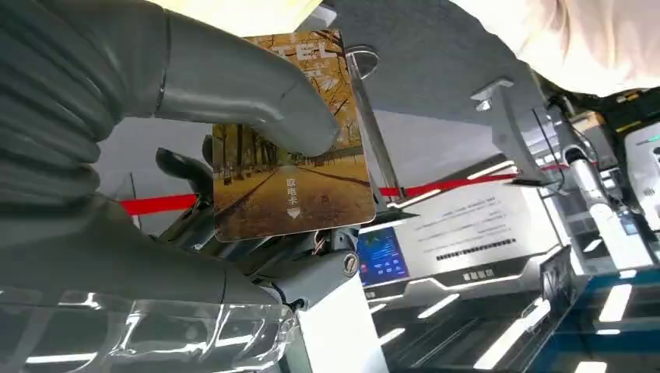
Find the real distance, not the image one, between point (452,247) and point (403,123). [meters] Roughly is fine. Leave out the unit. 4.4
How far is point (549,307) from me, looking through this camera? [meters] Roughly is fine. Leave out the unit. 3.9
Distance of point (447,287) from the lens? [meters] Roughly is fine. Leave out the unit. 6.8
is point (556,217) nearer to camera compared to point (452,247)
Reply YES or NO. YES
